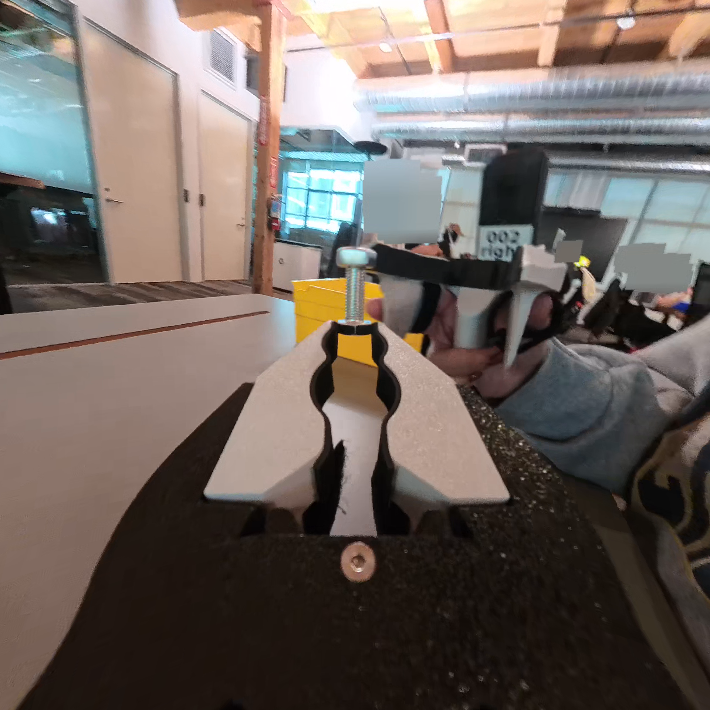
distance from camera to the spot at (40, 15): 2.51 m.
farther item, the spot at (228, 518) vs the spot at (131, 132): The spot at (131, 132).
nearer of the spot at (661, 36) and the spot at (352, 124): The spot at (661, 36).
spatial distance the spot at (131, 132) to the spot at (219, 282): 1.93 m.
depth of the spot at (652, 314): 3.69 m.
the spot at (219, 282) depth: 4.64 m.
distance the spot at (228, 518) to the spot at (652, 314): 5.22 m.
